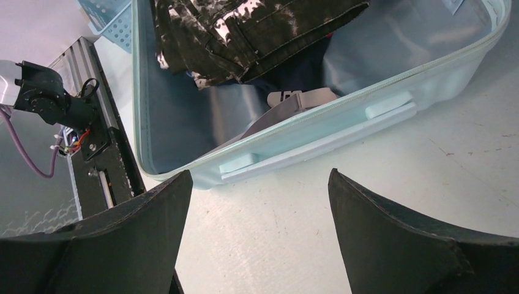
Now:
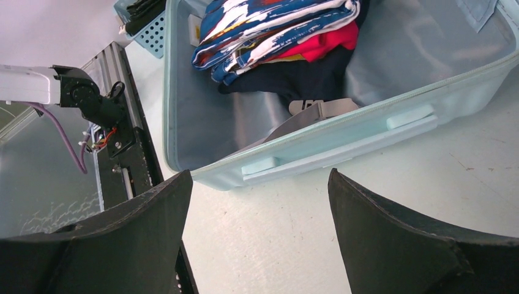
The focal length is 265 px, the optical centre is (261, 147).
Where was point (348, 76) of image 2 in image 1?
[326, 65]
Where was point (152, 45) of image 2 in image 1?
[122, 40]
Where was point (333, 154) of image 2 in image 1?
[314, 147]
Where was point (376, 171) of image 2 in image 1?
[358, 161]
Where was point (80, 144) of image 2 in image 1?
[52, 148]
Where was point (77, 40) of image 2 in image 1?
[40, 36]
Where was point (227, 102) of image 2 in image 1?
[203, 97]
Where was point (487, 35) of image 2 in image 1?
[463, 17]
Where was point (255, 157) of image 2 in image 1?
[232, 155]
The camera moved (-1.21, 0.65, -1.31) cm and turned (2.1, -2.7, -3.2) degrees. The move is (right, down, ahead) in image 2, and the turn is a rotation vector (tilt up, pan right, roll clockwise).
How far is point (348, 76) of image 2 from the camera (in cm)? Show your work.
Same point in image 1: (326, 65)
Lens distortion: small
Without the rotation = (326, 65) rotated by (-2.1, 2.7, 3.2) degrees = (343, 79)
Parallax in x = 343 - 348 = -5 px, too small to triangulate
Depth ≈ 39.2 cm
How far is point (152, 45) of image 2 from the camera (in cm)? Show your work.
Same point in image 1: (122, 40)
Lens distortion: small
Without the rotation = (122, 40) rotated by (-2.1, 2.7, 3.2) degrees = (145, 46)
Parallax in x = 145 - 152 = -7 px, too small to triangulate
Depth ≈ 61.9 cm
